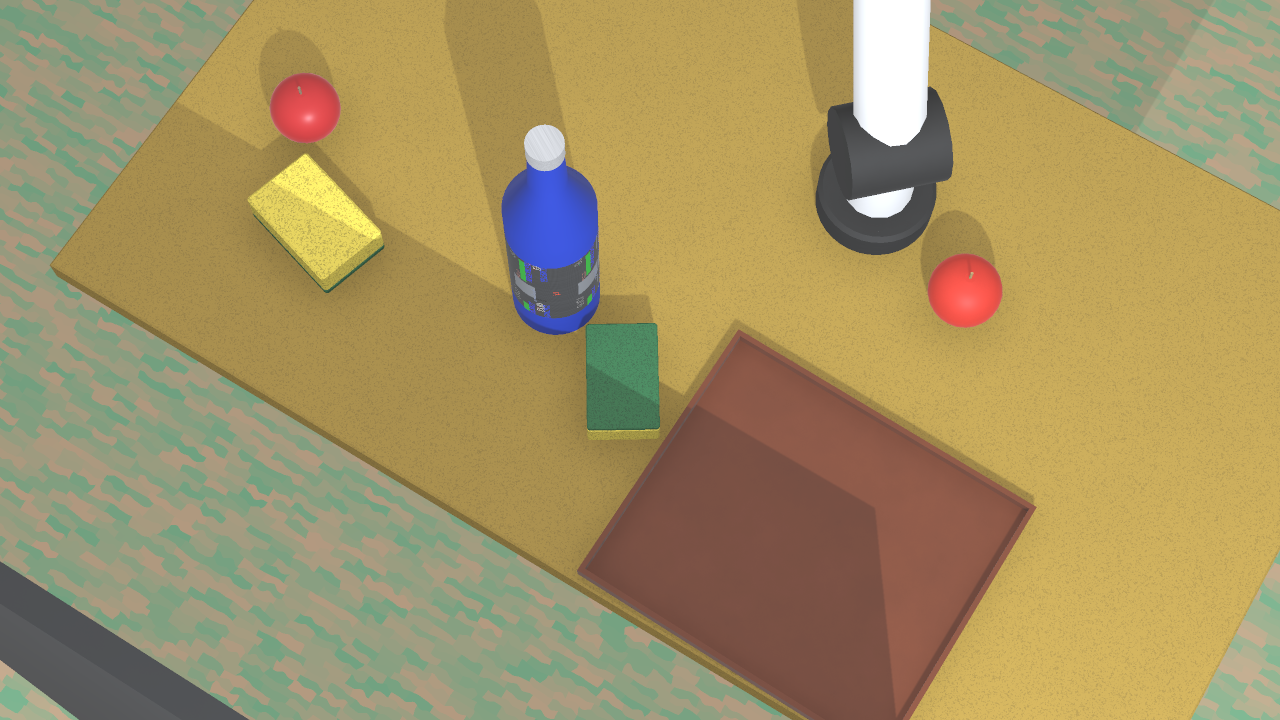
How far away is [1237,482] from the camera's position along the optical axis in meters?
1.798

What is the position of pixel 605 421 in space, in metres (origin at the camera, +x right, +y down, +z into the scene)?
(-0.029, 0.051, 1.778)

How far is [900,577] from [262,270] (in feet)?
2.006

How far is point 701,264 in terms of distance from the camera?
6.112 feet

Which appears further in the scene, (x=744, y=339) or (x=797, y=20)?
(x=797, y=20)

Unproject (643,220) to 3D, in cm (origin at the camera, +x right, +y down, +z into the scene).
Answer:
(0.3, -12.3, 187.7)

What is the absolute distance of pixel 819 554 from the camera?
5.811 ft

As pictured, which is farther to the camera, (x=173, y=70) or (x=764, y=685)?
(x=173, y=70)

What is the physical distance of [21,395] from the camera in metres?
2.767

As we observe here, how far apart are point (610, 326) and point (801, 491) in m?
0.214

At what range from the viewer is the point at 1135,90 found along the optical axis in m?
2.931

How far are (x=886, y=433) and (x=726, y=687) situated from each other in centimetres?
91.0

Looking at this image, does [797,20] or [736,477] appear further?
[797,20]

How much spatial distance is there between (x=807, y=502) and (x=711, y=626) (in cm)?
13.4

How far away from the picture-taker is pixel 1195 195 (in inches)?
74.37

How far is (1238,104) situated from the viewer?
9.595 feet

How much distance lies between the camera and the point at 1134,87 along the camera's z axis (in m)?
2.932
